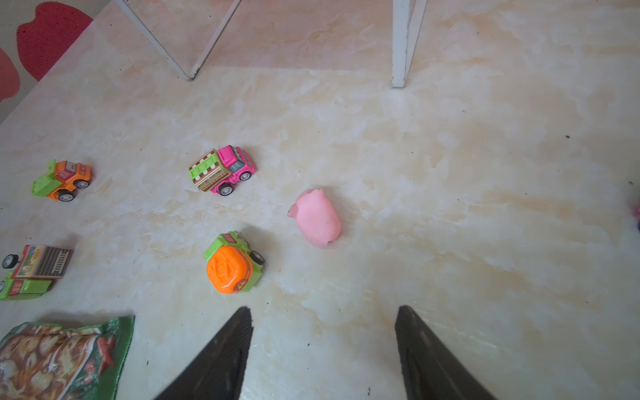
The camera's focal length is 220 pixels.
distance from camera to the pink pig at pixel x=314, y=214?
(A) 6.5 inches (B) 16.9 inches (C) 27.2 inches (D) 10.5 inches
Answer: A
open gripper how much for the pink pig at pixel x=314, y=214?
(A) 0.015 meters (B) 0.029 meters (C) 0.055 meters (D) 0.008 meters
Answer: B
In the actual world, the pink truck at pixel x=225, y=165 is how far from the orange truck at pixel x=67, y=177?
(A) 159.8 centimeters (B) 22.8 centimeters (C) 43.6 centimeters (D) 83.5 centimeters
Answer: B
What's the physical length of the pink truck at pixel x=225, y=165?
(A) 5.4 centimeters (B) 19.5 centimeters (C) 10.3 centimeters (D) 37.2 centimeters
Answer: A
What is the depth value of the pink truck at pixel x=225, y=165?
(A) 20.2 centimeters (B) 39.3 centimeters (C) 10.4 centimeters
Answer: A
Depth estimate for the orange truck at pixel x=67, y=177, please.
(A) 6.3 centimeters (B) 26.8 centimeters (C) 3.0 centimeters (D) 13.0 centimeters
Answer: B
